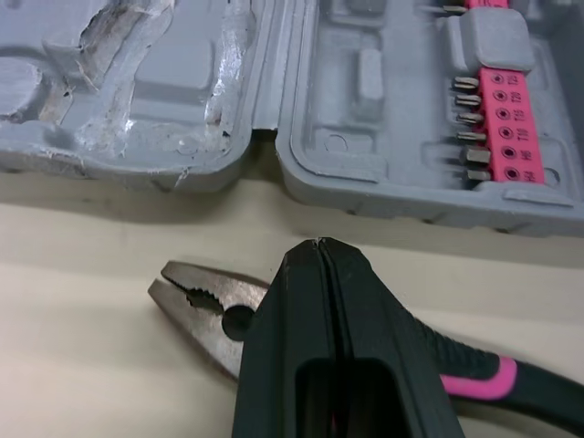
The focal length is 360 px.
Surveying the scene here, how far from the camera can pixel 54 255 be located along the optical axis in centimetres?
11.0

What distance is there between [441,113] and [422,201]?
4.1 cm

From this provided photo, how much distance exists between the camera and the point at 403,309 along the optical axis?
67 mm

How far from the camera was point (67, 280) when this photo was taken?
10.7 centimetres

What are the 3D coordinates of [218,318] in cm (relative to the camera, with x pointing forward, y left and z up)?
(9.5, 1.9, -2.6)

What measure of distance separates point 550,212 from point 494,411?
0.199ft

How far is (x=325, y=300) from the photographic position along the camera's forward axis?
0.068 m

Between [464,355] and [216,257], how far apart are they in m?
0.070

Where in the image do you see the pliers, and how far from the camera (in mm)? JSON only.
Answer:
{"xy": [205, 306], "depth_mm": 97}

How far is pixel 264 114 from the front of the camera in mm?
119

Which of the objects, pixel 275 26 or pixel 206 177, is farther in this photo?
pixel 275 26

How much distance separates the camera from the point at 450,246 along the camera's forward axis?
0.111 m

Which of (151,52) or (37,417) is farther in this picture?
(151,52)

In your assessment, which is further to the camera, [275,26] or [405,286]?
[275,26]

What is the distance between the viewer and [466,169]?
0.119 m

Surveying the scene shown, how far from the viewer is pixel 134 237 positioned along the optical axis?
11.1 centimetres

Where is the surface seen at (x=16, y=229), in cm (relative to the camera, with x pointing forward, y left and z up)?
(11.3, 8.7, -0.3)

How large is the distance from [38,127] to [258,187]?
0.250ft
